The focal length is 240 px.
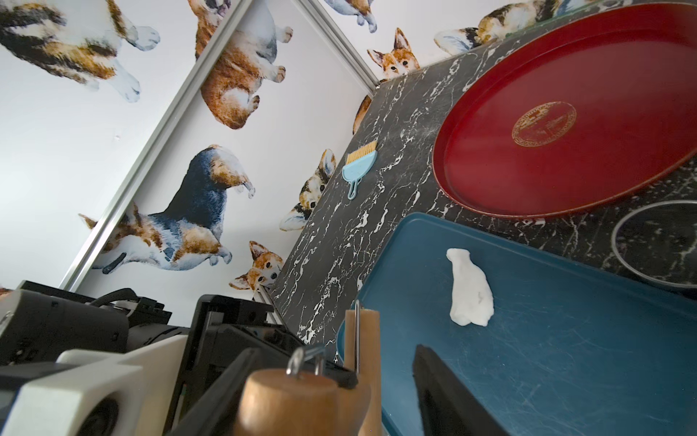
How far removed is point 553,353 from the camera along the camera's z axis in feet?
0.777

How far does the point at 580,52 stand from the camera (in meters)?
0.352

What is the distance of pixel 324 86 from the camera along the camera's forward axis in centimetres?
76.3

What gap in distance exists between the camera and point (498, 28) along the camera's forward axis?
0.497 meters

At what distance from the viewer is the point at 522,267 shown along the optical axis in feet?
0.944

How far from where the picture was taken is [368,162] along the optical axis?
2.065ft

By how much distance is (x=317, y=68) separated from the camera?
743 millimetres

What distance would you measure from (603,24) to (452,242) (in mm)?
340

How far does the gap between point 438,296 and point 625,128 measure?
10.97 inches

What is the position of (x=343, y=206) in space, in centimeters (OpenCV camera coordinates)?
(1.4, -3.5, 63.5)

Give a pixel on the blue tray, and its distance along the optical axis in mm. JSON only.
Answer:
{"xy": [565, 359], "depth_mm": 230}

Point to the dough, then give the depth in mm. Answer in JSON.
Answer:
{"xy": [471, 289], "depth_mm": 305}

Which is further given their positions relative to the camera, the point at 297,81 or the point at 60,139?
the point at 297,81

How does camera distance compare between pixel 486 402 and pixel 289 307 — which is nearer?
pixel 486 402

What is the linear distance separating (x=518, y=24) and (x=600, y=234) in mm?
437

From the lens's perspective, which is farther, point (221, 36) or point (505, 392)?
point (221, 36)

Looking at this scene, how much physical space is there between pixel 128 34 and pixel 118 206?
1.158ft

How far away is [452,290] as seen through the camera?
0.336 m

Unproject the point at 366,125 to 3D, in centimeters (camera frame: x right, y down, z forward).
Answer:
(8.5, -26.7, 73.5)
